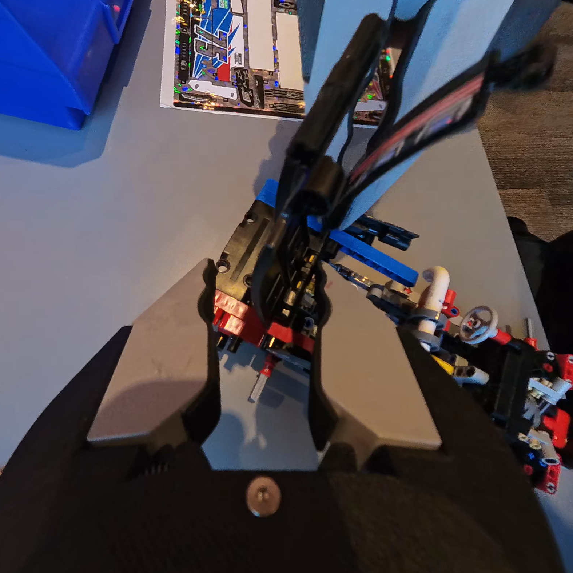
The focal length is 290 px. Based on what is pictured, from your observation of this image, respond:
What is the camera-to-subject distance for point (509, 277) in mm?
250

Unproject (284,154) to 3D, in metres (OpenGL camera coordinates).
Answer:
(-0.003, 0.103, -0.232)

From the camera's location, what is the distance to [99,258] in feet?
0.588

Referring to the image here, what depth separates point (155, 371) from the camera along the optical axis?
7.4 centimetres

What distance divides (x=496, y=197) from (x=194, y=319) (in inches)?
11.34

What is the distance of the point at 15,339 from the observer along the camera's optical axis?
6.18 inches

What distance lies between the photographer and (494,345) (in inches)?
6.94

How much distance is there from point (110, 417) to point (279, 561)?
0.045 metres

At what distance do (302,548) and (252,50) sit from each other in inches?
12.56

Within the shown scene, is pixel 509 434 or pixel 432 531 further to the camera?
pixel 509 434

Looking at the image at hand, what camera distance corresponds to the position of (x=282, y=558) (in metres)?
0.043

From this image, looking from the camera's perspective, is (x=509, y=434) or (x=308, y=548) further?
(x=509, y=434)

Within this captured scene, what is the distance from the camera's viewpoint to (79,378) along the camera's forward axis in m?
0.071

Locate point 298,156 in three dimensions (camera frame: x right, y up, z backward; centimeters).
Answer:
(0.2, 2.5, -5.6)

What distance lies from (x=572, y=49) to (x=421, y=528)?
2.400 meters

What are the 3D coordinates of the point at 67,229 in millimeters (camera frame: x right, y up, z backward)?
(-143, 37, -179)

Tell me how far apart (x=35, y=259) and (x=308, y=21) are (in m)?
0.193

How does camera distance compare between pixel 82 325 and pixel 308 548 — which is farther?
pixel 82 325

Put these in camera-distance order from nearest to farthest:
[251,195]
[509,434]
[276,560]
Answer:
1. [276,560]
2. [509,434]
3. [251,195]

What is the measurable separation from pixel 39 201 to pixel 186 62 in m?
0.156

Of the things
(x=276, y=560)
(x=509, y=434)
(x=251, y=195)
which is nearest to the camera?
(x=276, y=560)

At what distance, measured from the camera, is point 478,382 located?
17.0cm

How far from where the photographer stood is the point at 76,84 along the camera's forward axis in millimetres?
156
